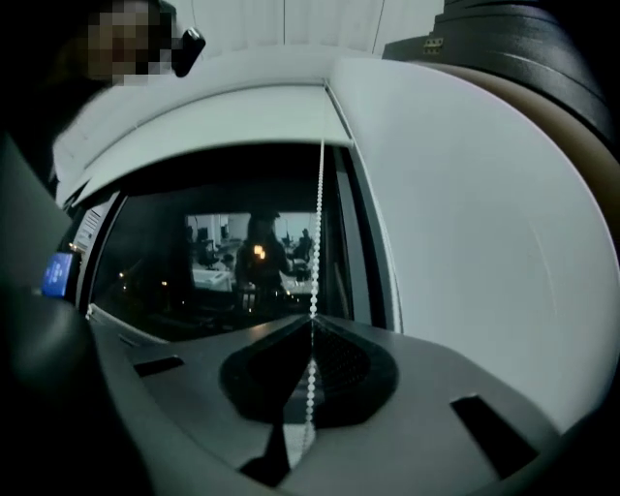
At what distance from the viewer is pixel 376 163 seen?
0.279 metres

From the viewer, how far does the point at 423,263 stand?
0.163m

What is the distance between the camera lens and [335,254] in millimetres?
275

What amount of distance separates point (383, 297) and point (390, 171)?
219 millimetres

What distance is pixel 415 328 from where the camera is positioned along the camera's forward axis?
163 millimetres

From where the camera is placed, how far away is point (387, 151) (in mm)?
234

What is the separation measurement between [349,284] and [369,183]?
0.226 m

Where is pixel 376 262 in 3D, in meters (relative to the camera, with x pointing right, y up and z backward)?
(0.110, -0.028, -0.233)

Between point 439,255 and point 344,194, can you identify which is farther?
point 344,194

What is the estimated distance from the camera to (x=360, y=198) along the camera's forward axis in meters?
0.295

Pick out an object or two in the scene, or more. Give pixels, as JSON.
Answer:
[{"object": "bead chain", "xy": [317, 242]}]

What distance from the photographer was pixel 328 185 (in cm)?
34.6

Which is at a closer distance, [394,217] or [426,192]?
[426,192]

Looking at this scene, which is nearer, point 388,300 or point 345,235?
point 388,300

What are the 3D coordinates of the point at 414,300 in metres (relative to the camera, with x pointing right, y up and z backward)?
(0.145, -0.078, -0.174)

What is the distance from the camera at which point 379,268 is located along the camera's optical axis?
22.6 centimetres

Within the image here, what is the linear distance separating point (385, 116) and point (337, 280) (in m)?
0.341

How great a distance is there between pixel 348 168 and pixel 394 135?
0.519 ft
